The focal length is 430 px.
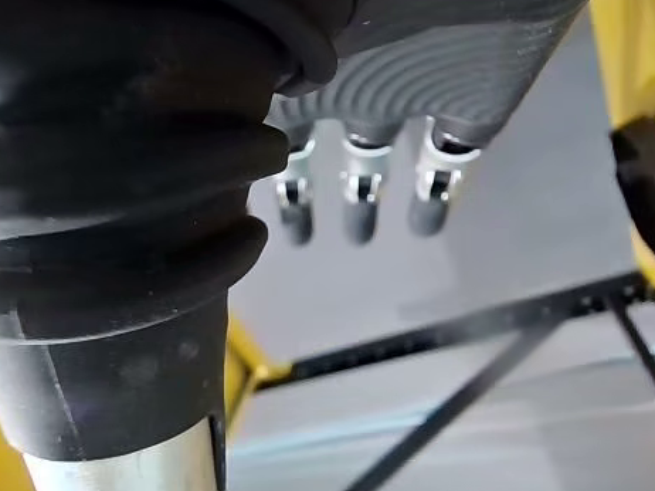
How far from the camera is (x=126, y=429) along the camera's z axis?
0.06 m

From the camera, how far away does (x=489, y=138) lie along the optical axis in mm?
139

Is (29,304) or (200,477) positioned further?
(200,477)

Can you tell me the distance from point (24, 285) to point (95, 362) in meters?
0.01

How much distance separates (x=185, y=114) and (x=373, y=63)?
4.9 cm

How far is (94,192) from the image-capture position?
48 millimetres

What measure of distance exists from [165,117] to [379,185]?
14.6 centimetres

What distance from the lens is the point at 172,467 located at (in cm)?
7.1

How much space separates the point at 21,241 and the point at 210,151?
0.99 inches

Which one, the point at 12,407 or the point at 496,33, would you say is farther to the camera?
the point at 496,33

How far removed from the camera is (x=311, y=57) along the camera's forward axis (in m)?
0.07

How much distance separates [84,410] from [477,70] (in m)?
0.10

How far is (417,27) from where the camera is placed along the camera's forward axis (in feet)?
0.26

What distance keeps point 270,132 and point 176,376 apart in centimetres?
4.2

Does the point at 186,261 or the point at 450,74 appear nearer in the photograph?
the point at 186,261

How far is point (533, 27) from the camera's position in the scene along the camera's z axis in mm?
88

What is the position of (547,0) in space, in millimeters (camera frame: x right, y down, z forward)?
(38, -42, 82)

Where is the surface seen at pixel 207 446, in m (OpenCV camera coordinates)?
(-0.022, 0.037, 0.076)

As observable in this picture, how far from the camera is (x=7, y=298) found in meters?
0.05

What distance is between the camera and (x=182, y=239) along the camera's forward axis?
0.199 feet

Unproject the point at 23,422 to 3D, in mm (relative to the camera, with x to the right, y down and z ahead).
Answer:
(-46, 27, 61)
